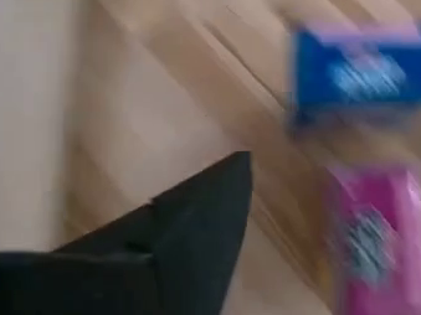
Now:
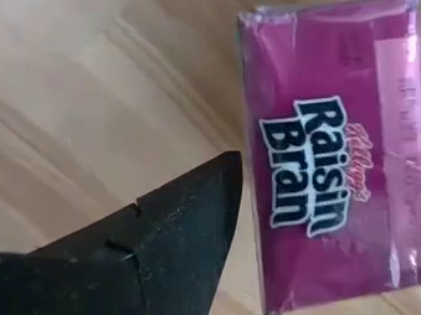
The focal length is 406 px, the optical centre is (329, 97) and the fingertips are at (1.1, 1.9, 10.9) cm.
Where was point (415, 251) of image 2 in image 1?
out of view
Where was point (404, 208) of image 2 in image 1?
[415, 273]
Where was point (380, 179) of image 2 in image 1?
[401, 256]
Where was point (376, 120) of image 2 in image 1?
[399, 224]
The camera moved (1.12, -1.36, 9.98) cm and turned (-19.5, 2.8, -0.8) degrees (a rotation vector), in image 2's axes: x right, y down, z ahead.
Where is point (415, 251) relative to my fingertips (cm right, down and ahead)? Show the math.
Same point in image 1: out of view, so can't triangulate
Estimated depth ≈ 9.5 cm
Right of the camera = (x - centre x) · depth / focal length = (415 - 329) · 9.5 / 406 = 2.0 cm
Down from the camera = (y - centre y) · depth / focal length = (251 - 97) · 9.5 / 406 = 3.6 cm
From the fingertips = (right, down, depth) - fingertips = (2.0, 3.6, 9.5) - (1.1, 1.9, 10.9) = (0.9, 1.7, -1.4) cm
Between the fingers? maybe
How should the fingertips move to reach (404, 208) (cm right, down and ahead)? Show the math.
Same point in image 1: (415, 273)
Lens distortion: small
With the camera's turn undone = (415, 273) rotated by (19.5, -2.8, 0.8) degrees = (387, 125)
Disparity in y = 125 - 208 = -83 px
Pixels from centre = 125 - 97 = 28 px
Depth = (focal length · move down - pixels from centre · move ahead) / disparity = (406 · (-1.36) - 28 · 9.98) / (-83) = (-552.16 - 279.44) / (-83) = -831.6 / (-83) = 10.0 cm
Right of the camera = (x - centre x) · depth / focal length = (404 - 329) · 10.0 / 406 = 1.8 cm
Down from the camera = (y - centre y) · depth / focal length = (208 - 97) · 10.0 / 406 = 2.7 cm
From the fingertips = (right, down, depth) - fingertips = (1.8, 2.7, 10.0) - (1.1, 1.9, 10.9) = (0.7, 0.8, -0.9) cm
Between the fingers? yes
